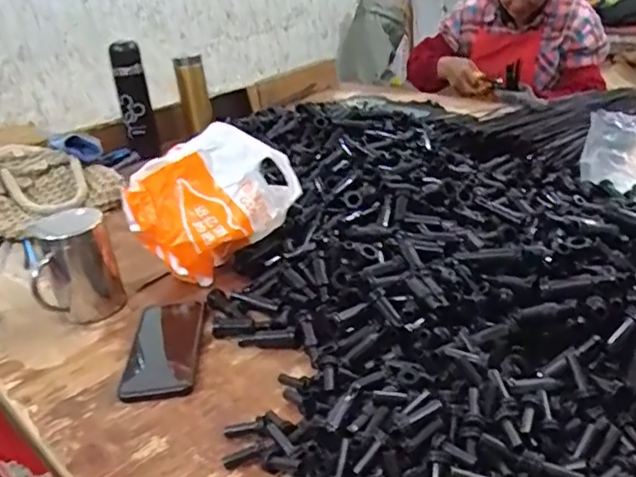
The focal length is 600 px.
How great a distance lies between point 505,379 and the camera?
502mm

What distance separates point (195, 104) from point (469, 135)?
23.80 inches

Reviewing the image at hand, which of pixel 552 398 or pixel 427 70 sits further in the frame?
pixel 427 70

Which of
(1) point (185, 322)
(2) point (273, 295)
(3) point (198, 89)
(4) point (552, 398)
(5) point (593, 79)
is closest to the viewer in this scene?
(4) point (552, 398)

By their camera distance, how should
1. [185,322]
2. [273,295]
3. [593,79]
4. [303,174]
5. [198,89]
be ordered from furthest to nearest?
1. [593,79]
2. [198,89]
3. [303,174]
4. [185,322]
5. [273,295]

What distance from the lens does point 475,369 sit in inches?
20.27

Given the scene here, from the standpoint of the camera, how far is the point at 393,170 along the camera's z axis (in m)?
0.895

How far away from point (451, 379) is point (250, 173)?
358mm

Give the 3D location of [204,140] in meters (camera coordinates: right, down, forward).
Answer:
(-0.142, -0.122, 0.747)

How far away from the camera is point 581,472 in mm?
437

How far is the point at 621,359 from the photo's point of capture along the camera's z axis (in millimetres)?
525

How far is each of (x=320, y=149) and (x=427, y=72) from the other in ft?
2.521

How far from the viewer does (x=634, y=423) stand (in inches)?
19.73

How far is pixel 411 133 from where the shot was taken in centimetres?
104.1

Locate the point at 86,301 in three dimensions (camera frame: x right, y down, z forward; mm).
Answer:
(-294, 80, 759)

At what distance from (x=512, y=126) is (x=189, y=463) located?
0.760 meters

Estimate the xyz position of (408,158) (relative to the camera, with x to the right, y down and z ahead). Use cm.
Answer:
(14.3, -12.7, 94.3)

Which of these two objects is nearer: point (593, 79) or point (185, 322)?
point (185, 322)

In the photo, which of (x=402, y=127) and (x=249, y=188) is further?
(x=402, y=127)

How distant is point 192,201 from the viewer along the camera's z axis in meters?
0.718

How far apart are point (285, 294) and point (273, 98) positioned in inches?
35.69

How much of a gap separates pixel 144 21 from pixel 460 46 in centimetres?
168.0

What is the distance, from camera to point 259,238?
0.764 meters
